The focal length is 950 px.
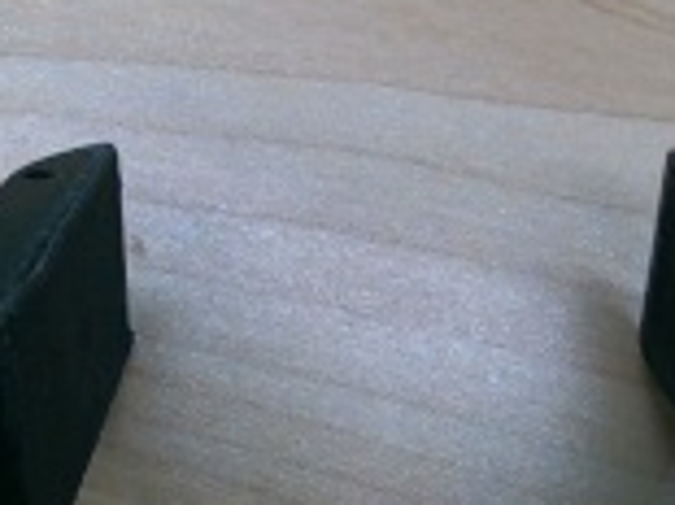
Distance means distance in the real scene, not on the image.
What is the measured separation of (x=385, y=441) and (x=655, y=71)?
0.07 m

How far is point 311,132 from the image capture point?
0.12 meters

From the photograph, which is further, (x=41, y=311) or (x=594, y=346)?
(x=594, y=346)

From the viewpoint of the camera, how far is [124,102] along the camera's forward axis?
0.412ft

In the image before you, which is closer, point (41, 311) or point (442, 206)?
point (41, 311)

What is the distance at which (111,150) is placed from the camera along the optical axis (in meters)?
0.09

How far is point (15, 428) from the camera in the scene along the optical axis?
0.220 feet

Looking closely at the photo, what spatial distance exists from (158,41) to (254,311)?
0.04 m

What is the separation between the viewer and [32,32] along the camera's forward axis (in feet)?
0.42

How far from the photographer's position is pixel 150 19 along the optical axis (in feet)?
0.43

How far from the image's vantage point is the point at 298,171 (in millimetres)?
123

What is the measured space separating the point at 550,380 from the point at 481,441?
0.45 inches

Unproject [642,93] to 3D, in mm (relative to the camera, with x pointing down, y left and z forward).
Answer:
(-22, -42, 130)

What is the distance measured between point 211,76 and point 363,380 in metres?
0.05

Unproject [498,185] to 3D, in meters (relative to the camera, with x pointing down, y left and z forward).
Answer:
(-0.009, -0.021, 0.123)

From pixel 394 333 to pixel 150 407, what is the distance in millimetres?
30

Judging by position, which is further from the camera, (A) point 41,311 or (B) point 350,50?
(B) point 350,50

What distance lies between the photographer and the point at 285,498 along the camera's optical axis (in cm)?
10.6

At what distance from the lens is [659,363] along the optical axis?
0.356ft

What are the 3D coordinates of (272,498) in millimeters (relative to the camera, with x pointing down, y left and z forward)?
(27, 7, 106)
